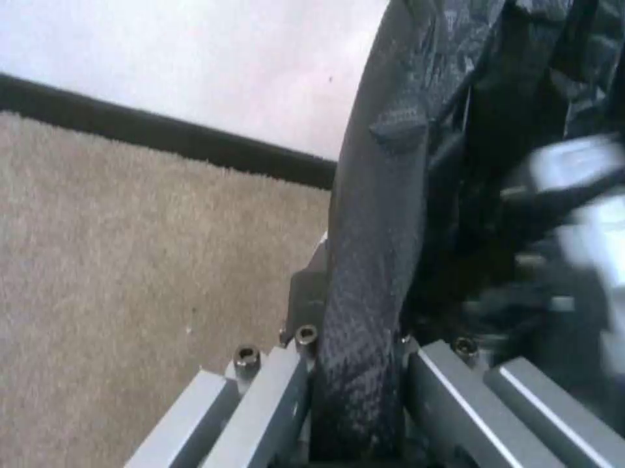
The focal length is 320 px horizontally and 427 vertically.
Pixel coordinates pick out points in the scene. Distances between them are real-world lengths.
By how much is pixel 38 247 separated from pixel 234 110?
29.2 centimetres

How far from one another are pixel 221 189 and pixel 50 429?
1.021 feet

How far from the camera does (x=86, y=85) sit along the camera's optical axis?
0.456 meters

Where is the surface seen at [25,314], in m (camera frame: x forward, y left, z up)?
(0.372, 0.337, -0.069)

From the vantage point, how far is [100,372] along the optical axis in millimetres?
370

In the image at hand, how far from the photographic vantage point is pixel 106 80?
452mm

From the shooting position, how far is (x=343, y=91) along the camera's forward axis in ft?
1.547

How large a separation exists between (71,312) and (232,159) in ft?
0.906

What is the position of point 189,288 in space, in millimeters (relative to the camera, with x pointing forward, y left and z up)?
(441, 170, -54)

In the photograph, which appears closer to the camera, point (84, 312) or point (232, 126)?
point (84, 312)

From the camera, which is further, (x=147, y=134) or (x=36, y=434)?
(x=147, y=134)

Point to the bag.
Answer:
(371, 273)

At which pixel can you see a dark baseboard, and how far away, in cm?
(163,134), 50.0 cm

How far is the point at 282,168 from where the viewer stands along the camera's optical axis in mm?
555

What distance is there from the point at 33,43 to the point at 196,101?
0.207 meters

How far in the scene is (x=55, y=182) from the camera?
0.445m

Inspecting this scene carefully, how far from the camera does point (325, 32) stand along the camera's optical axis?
413 millimetres

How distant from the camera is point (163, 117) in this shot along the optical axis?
0.488 meters

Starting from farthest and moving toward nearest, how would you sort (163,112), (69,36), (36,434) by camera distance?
(163,112) → (69,36) → (36,434)
